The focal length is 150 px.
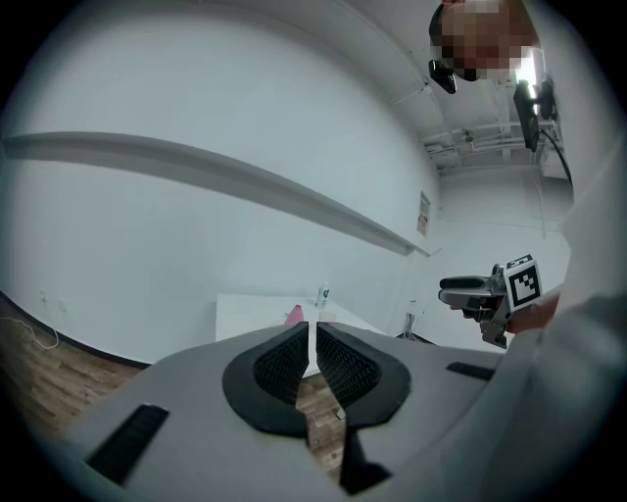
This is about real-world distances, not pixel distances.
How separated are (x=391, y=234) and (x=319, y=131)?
1.226 m

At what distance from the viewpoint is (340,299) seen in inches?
52.20

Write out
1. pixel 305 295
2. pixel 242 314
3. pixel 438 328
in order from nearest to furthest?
pixel 242 314
pixel 305 295
pixel 438 328

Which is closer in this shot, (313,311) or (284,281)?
(313,311)

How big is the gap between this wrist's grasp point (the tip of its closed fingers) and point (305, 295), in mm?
1053

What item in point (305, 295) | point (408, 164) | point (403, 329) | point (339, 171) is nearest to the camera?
point (339, 171)

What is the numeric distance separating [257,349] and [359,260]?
139.0 centimetres

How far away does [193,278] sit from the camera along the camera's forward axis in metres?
0.712

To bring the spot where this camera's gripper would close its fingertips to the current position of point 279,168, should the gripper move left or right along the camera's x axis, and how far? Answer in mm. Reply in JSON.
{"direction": "left", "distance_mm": 204}

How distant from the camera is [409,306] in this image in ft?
6.836

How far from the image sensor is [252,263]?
885 millimetres

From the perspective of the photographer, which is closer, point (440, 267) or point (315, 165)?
point (315, 165)

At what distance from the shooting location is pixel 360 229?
1.329 m

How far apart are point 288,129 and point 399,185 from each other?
1.244m

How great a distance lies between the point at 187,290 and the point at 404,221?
2.000 meters

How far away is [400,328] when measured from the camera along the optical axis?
2127mm

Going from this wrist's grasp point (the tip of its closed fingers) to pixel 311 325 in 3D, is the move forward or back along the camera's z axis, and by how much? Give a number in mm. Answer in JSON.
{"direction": "forward", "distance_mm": 582}

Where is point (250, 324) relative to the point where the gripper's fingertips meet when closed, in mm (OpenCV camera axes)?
(-281, 254, 453)

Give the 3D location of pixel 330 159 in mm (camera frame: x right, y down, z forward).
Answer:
(108, -631, 913)

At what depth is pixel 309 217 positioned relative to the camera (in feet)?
3.424

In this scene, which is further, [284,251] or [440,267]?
[440,267]

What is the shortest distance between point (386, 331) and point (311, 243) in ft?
6.260

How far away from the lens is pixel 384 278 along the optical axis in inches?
65.62

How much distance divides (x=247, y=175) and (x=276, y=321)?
0.833 metres

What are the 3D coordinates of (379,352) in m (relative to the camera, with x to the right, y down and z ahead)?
(0.032, 0.050, 0.061)

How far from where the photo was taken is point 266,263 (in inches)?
36.77

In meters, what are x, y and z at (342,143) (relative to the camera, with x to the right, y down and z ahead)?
(0.204, -0.800, 0.946)
